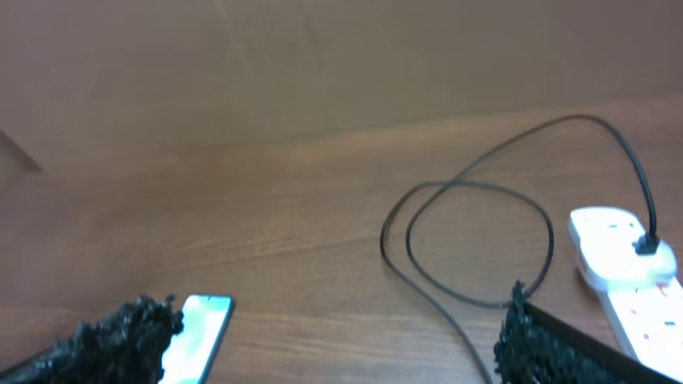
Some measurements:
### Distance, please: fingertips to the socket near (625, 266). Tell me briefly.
It measures 13.5 inches.

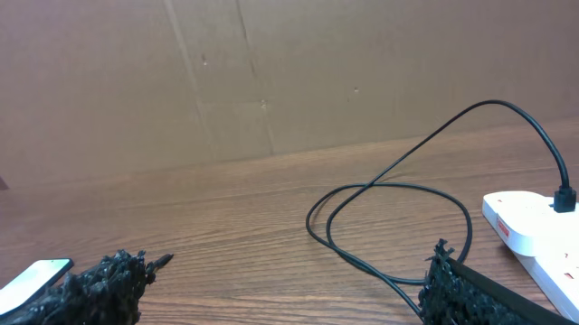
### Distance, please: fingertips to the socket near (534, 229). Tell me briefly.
It measures 10.7 inches.

